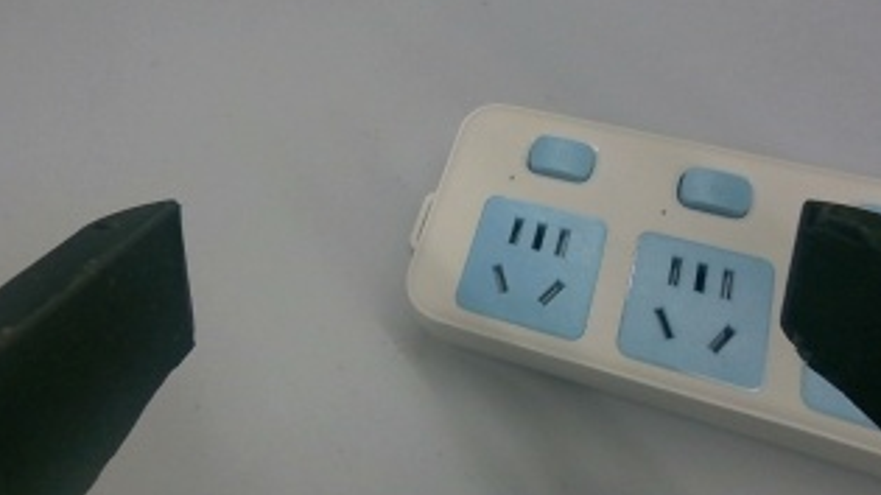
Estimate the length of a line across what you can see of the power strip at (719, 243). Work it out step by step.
Real span ≈ 7.3 cm
Edge pixels: (669, 407), (748, 153)
Apparent span = √((748 - 669)² + (407 - 153)²) = 266 px
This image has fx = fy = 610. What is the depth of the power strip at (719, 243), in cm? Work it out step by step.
Distance from the camera = focal length · real span / apparent span = 610 · 7.3 / 266 = 16.7 cm
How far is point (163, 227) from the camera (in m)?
0.08
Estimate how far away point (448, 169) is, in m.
0.18
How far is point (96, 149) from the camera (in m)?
0.24
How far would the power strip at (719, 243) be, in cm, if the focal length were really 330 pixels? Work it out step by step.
Distance from the camera = focal length · real span / apparent span = 330 · 7.3 / 266 = 9.1 cm
